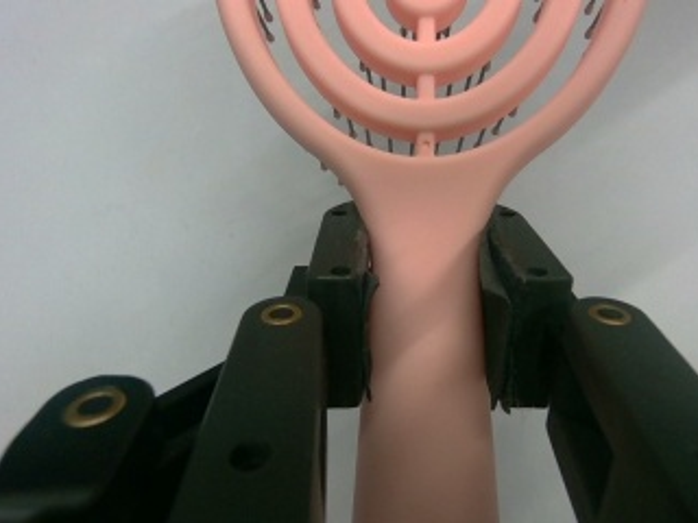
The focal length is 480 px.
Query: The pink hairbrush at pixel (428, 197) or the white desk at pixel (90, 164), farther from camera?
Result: The white desk
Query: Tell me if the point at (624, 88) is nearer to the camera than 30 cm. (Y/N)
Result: Y
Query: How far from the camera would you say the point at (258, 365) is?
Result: 6.5 cm
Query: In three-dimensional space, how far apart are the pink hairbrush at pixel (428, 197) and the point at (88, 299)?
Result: 11.9 cm
